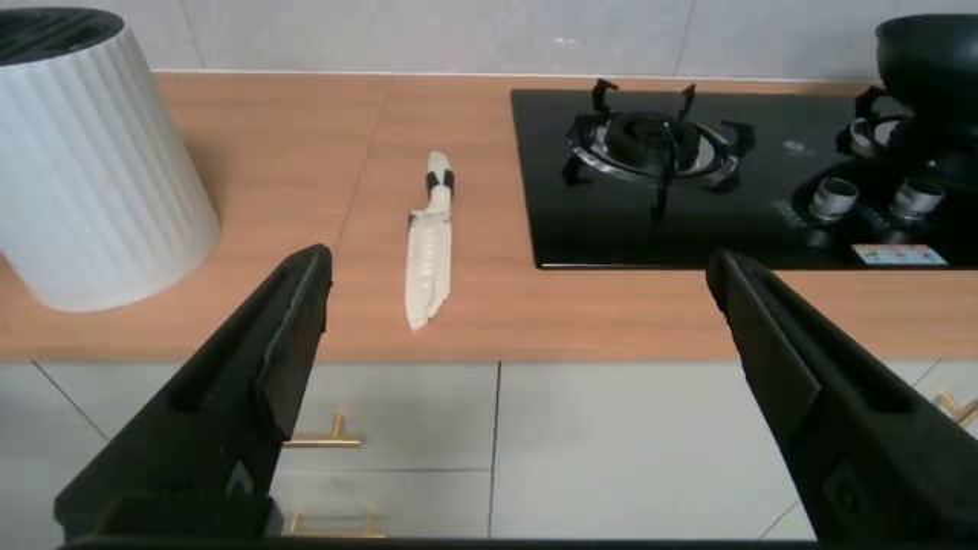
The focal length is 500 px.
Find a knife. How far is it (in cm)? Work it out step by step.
Position in the image: (428, 245)
Edges: (408, 240), (451, 242)
Size in pixels = √((451 − 408)² + (242 − 240)²) = 43 px
Real size ≈ 4.0 cm
Depth = focal length × real size ÷ size in pixels = 500 × 4.0 ÷ 43 = 46.5 cm
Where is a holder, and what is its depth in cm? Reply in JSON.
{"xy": [92, 153], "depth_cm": 34.5}
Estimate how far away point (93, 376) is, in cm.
42.9
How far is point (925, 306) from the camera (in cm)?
44.5
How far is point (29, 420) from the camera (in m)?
0.48
